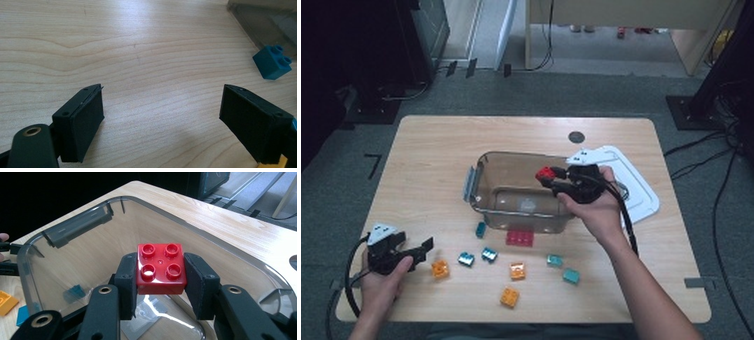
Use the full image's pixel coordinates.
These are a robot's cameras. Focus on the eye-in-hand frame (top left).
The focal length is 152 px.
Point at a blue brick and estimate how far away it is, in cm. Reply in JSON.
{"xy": [272, 61], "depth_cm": 15.4}
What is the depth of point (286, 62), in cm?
15.0
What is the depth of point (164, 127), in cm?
11.0
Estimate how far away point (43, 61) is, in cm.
11.7
